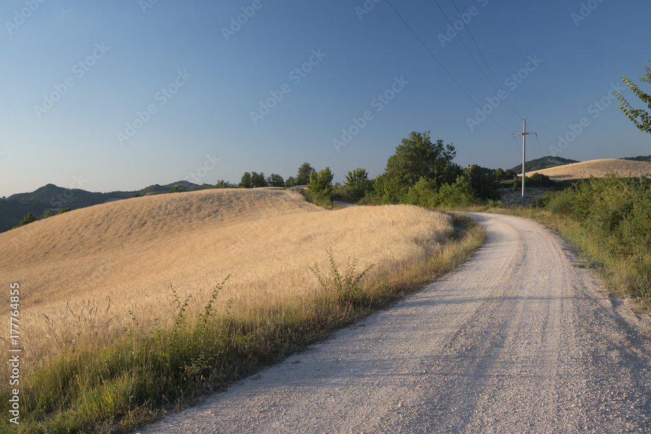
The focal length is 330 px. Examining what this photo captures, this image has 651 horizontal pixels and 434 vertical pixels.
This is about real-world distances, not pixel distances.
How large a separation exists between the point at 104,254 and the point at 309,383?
1250 inches

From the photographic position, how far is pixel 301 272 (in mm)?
9836

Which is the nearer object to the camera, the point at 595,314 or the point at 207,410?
the point at 207,410

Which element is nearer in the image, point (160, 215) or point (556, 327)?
point (556, 327)

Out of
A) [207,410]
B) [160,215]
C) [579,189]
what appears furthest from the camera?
[160,215]

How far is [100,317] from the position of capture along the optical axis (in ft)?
20.9

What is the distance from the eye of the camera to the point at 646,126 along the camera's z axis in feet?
23.4

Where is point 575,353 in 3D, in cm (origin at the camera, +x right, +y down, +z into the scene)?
(323, 177, 433)

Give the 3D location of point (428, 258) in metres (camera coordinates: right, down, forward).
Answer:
(3.52, 1.43, 11.51)

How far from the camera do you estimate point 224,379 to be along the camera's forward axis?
385 centimetres

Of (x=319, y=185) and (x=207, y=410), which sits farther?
(x=319, y=185)

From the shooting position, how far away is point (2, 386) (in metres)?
3.62

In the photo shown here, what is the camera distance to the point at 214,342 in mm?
4238

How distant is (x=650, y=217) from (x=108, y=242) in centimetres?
3874

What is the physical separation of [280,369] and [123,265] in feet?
83.1

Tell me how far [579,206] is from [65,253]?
132 ft

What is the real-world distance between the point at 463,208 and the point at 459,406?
40208 mm

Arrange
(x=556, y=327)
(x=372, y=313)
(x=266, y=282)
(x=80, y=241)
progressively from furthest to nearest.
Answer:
1. (x=80, y=241)
2. (x=266, y=282)
3. (x=372, y=313)
4. (x=556, y=327)

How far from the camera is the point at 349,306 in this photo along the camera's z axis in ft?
20.9

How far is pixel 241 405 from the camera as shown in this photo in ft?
10.9

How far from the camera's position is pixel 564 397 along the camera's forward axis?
10.9 feet

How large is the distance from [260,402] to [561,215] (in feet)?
87.9

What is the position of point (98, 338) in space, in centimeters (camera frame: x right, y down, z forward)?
(-324, 174, 479)
